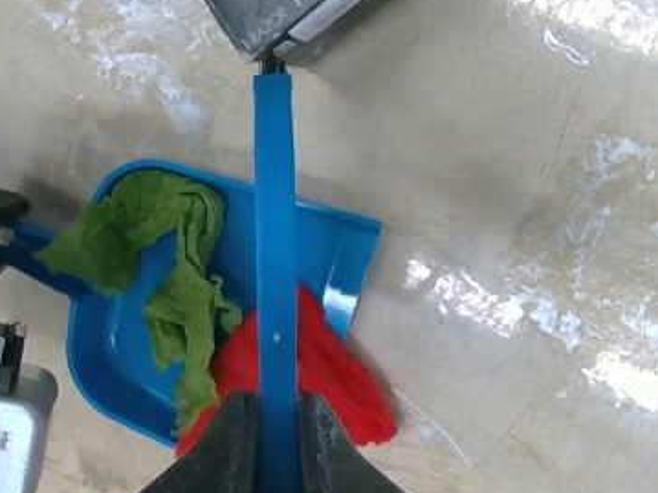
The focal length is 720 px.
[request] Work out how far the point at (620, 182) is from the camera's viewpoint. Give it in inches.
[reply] About 10 in
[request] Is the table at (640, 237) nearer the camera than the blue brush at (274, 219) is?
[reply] No
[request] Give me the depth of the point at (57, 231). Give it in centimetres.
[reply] About 32 cm
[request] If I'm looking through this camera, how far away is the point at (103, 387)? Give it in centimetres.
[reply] About 31 cm
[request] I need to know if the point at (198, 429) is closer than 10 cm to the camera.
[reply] No
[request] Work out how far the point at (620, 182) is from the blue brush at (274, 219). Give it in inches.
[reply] About 6 in
